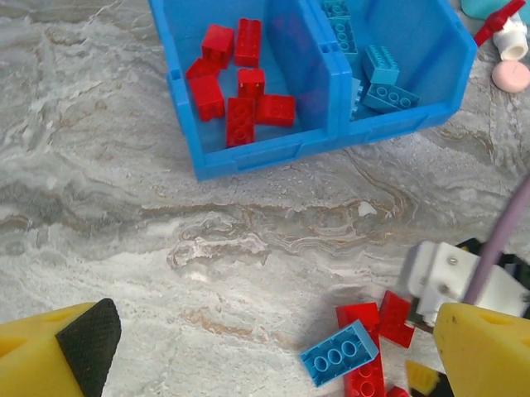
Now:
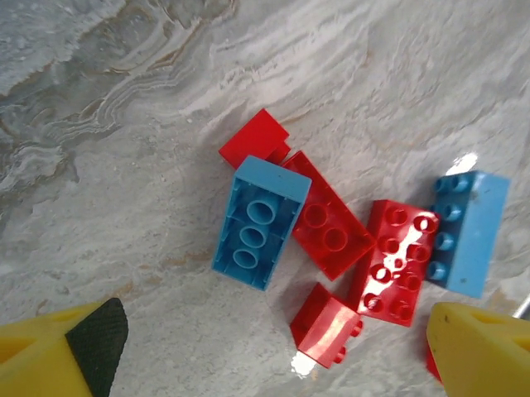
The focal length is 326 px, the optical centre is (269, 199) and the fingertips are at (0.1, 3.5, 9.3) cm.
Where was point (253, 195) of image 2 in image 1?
[349, 338]
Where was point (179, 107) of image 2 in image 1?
[330, 266]
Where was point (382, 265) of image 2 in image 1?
out of view
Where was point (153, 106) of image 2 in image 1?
[319, 257]
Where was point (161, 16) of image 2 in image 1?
[349, 222]
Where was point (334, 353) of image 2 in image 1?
out of view
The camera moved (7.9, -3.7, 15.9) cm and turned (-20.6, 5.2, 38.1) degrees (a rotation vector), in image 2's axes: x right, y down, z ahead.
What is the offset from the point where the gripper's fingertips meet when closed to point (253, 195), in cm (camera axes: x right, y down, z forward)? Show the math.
In image 1: (349, 338)
Lens distortion: small
Without the rotation = (349, 338) rotated by (20.6, -5.2, -38.1) degrees = (344, 157)
Shift in x = 344 - 253 = 91 px
Pixels from centre = 344 - 269 = 75 px
Depth = (focal length * move right - pixels from centre * move ahead) / shift = (326 * 7.9 - 75 * 15.9) / 91 = (2575.4 - 1192.5) / 91 = 1382.9 / 91 = 15.2 cm
Right of the camera = (x - centre x) * depth / focal length = (253 - 269) * 15.2 / 326 = -0.7 cm
Down from the camera = (y - centre y) * depth / focal length = (195 - 199) * 15.2 / 326 = -0.2 cm
Offset = (right, down, depth) - fingertips = (-0.7, -0.2, 15.2) - (0.1, 3.5, 9.3) = (-0.8, -3.7, 5.9) cm
Between the fingers? no
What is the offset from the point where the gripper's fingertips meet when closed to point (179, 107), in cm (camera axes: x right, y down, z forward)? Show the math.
In image 1: (330, 266)
Lens distortion: small
Without the rotation = (330, 266) rotated by (20.6, -5.2, -38.1) degrees = (292, 113)
Shift in x = 292 - 179 = 113 px
Pixels from centre = 292 - 269 = 23 px
Depth = (focal length * move right - pixels from centre * move ahead) / shift = (326 * 7.9 - 23 * 15.9) / 113 = (2575.4 - 365.7) / 113 = 2209.7 / 113 = 19.6 cm
Right of the camera = (x - centre x) * depth / focal length = (179 - 269) * 19.6 / 326 = -5.4 cm
Down from the camera = (y - centre y) * depth / focal length = (107 - 199) * 19.6 / 326 = -5.5 cm
Offset = (right, down, depth) - fingertips = (-5.4, -5.5, 19.6) - (0.1, 3.5, 9.3) = (-5.5, -9.0, 10.3) cm
Between the fingers? no
